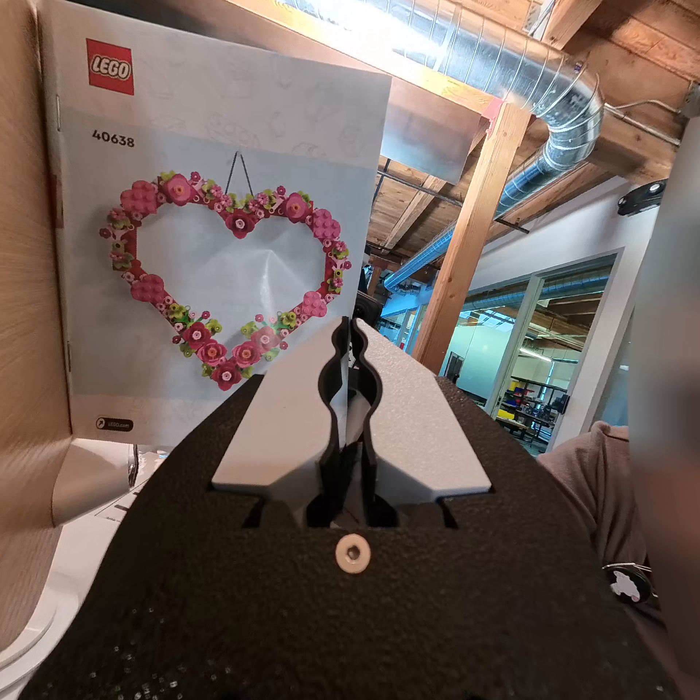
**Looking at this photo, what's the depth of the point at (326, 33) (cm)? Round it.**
188 cm

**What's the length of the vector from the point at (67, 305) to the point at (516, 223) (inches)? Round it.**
182 in

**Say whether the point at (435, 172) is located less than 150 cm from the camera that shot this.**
no

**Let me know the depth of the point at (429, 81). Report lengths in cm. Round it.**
197 cm

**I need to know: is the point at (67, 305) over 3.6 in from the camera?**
yes

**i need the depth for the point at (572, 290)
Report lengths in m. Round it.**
2.85 m

